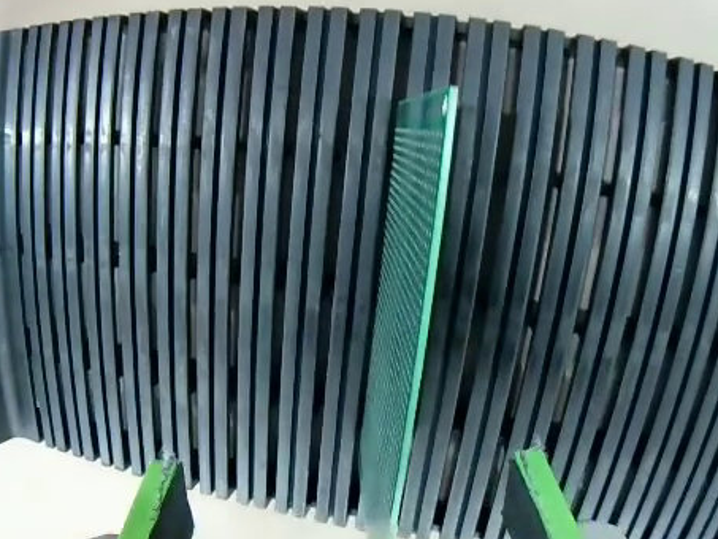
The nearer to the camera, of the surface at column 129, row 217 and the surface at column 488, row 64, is the surface at column 488, row 64.
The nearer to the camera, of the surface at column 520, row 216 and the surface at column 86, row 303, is the surface at column 520, row 216.
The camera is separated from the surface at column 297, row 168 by 17.3 cm.
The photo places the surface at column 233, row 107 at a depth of 17.2 cm.
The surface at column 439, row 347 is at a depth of 17.8 cm.
